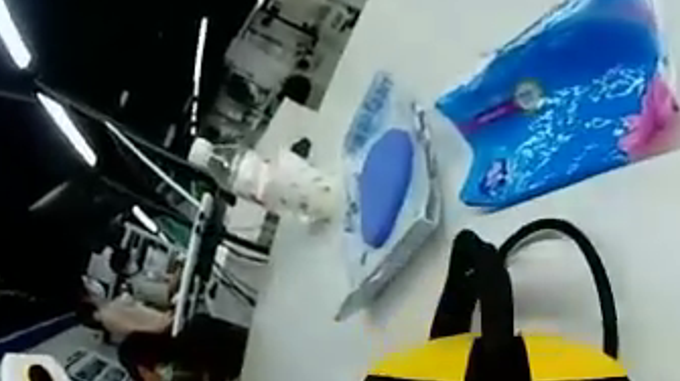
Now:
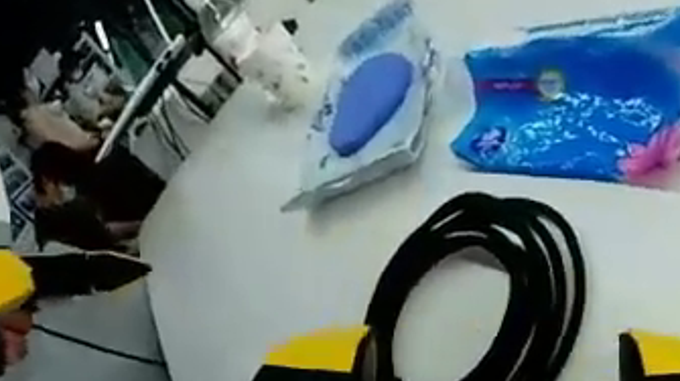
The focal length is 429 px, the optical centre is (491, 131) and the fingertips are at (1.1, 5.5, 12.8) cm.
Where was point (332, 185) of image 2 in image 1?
[372, 279]
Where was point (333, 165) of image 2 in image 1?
[371, 258]
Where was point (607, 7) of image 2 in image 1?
out of view
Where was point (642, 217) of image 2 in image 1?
[655, 189]
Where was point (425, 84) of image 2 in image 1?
[423, 147]
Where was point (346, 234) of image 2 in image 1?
[398, 322]
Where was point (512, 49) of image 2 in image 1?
[478, 78]
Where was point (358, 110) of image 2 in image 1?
[378, 197]
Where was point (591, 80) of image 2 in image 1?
[563, 72]
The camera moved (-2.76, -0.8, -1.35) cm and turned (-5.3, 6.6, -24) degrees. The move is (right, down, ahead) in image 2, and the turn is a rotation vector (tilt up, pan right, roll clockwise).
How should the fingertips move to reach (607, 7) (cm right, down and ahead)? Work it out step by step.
Match in image 1: out of view, so can't triangulate
Estimated depth ~ 26.3 cm
Right of the camera ~ 7.5 cm
Down from the camera ~ -8.1 cm
Offset = (right, down, depth) - fingertips = (7.5, -8.1, 26.3) - (1.1, 5.5, 12.8) = (6.4, -13.6, 13.5) cm
Between the fingers? no
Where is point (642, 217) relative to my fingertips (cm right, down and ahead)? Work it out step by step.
Match in image 1: (655, 189)
Lens distortion: small
Without the rotation = (655, 189) rotated by (5.3, -6.6, 24) degrees = (572, 198)
Disparity in x = 572 - 642 = -70 px
Pixels from centre = 572 - 491 = 81 px
Depth = (focal length * move right - pixels from centre * move ahead) / disparity = (429 * (-2.76) - 81 * (-1.35)) / (-70) = (-1184.04 - (-109.35)) / (-70) = -1074.69 / (-70) = 15.4 cm
Right of the camera ~ 5.7 cm
Down from the camera ~ 3.3 cm
Offset = (right, down, depth) - fingertips = (5.7, 3.3, 15.4) - (1.1, 5.5, 12.8) = (4.6, -2.2, 2.6) cm
Between the fingers? no
